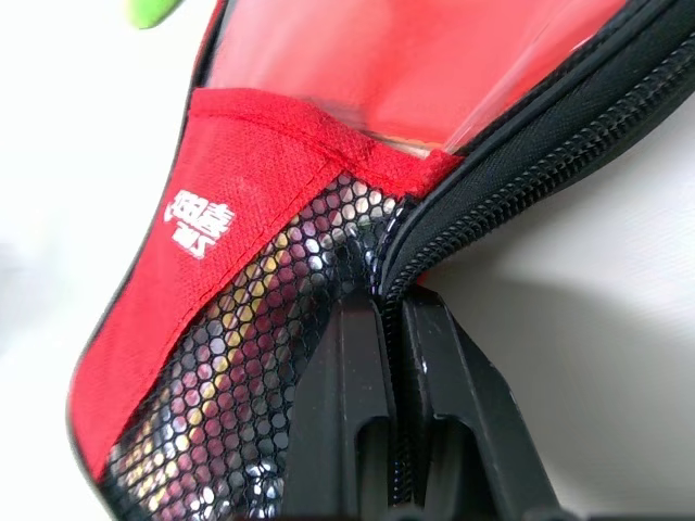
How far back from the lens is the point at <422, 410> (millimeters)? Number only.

63

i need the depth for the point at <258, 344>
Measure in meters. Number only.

0.102

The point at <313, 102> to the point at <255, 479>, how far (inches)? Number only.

3.9

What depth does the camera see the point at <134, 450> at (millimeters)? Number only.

114

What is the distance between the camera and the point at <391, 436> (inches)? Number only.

2.4

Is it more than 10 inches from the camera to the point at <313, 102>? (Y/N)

N.

